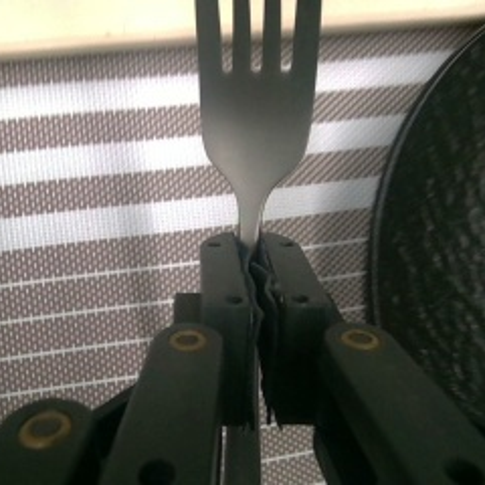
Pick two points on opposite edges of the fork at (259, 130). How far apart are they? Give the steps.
True span ≈ 2.3 cm
Edge pixels: (203, 130), (308, 130)
Apparent span = 308 - 203 = 105 px
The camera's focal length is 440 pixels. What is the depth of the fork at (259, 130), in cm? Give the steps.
Distance = focal length × true span / apparent span = 440 × 2.3 / 105 = 9.6 cm
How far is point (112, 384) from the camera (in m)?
0.158
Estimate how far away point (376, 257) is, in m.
0.145
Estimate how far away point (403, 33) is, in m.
0.169
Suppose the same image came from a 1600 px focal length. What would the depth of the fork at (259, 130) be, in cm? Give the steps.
Distance = focal length × true span / apparent span = 1600 × 2.3 / 105 = 35.0 cm
